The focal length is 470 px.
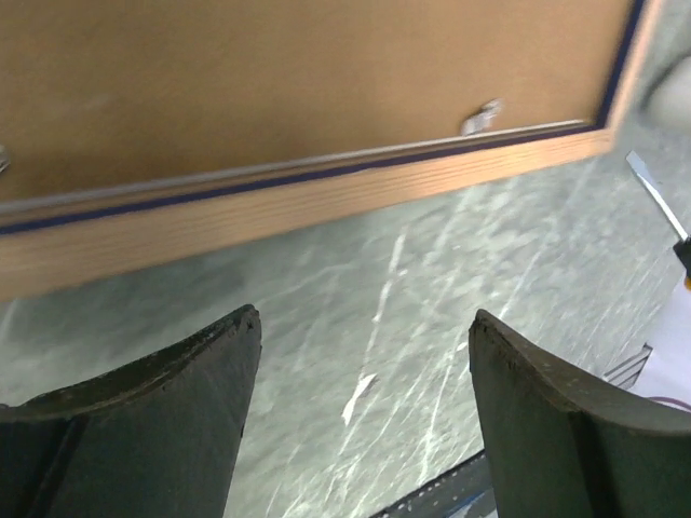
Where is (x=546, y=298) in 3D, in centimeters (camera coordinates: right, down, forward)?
(15.3, 3.0, 34.2)

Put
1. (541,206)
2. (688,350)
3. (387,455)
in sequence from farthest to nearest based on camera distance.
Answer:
(688,350), (387,455), (541,206)

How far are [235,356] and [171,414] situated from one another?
1.47 inches

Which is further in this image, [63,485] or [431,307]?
[431,307]

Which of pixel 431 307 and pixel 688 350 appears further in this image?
pixel 688 350

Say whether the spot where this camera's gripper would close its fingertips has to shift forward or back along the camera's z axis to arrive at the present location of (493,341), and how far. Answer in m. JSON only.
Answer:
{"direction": "back", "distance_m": 0.037}

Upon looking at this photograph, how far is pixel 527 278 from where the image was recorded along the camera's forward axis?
0.305m

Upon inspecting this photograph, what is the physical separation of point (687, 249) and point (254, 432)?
0.194m

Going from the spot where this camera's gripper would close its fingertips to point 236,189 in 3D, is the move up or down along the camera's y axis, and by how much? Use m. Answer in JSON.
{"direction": "up", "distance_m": 0.037}

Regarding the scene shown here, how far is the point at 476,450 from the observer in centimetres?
39.2

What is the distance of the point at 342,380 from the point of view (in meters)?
0.227

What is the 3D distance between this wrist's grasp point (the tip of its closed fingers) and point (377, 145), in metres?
0.059

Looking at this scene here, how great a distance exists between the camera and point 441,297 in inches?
9.76

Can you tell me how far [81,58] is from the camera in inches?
4.02

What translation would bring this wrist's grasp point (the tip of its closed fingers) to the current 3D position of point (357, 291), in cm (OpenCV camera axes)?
(0.0, -0.4, 5.6)

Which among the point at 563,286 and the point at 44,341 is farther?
the point at 563,286

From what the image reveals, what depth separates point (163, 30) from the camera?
10.9 cm

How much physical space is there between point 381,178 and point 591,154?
0.149 m

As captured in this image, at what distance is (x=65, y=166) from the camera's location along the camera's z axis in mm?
109

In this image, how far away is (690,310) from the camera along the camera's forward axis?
2.103 feet

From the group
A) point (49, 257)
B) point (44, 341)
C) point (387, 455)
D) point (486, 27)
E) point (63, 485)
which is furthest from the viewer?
point (387, 455)

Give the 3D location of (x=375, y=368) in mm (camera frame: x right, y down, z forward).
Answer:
(16, 57, 240)

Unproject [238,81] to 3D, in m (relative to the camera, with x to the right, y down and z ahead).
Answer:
(-0.028, -0.046, 0.123)

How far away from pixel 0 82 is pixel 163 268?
0.063 meters

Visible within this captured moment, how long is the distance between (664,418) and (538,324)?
309mm

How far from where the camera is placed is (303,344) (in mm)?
199

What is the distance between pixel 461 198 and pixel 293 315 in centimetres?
9.8
